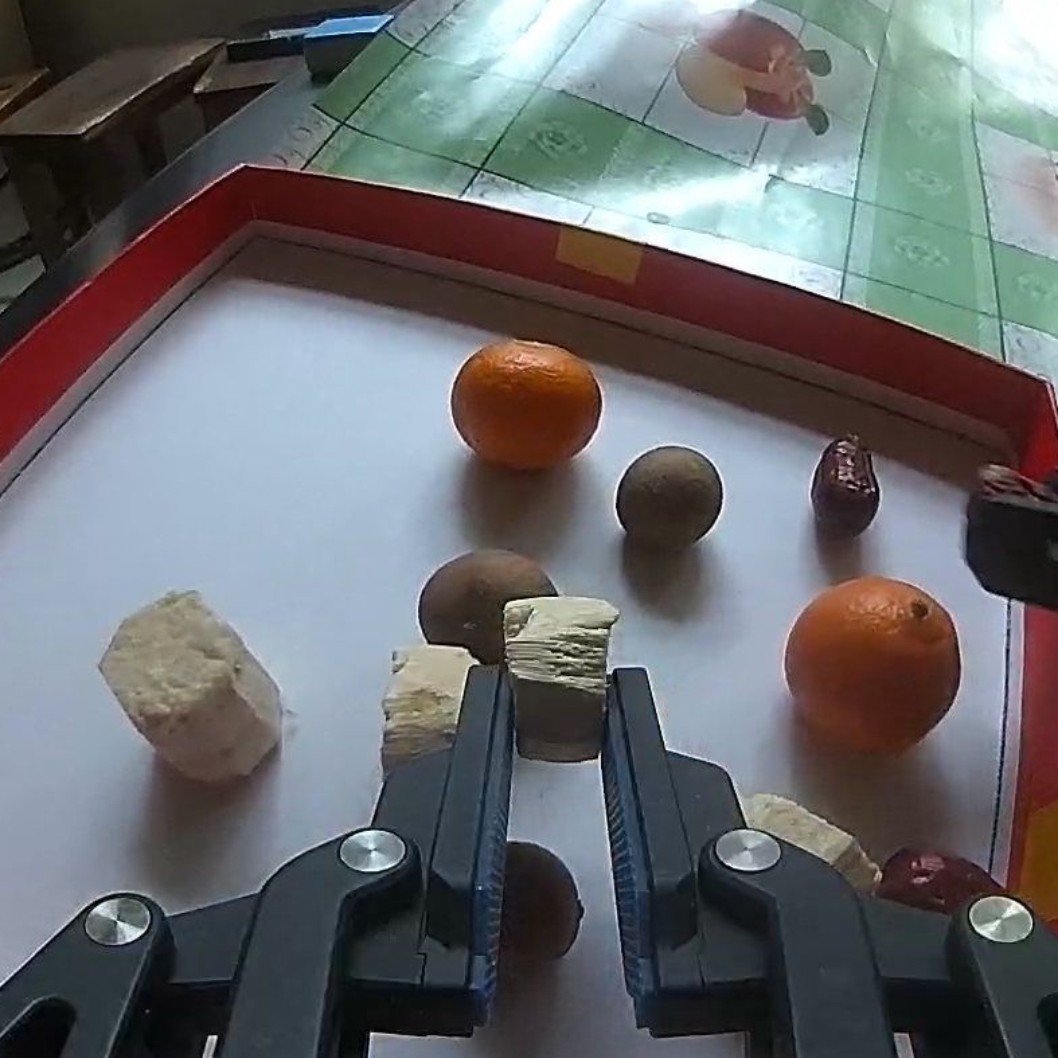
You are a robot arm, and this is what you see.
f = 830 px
Would the claim 'the red date sits to the left of the brown round fruit near (670, 492) from the camera's view' be accurate?
=> No
Imagine arms parked at each side of the frame. Which arm, right or left, would need to stretch less to reach the red date?
=> Right
If the picture were flipped upside down, would the red date be below the pale crumbly cube near (558, 678)?
=> Yes
Suppose the red date and the pale crumbly cube near (558, 678) were shifted, keeping their distances from the camera, so it looked straight through both. Which would be in front, the red date or the pale crumbly cube near (558, 678)?
=> The pale crumbly cube
Relative to the red date, does the pale crumbly cube near (558, 678) belong to the foreground or the background of the shot?
=> The foreground
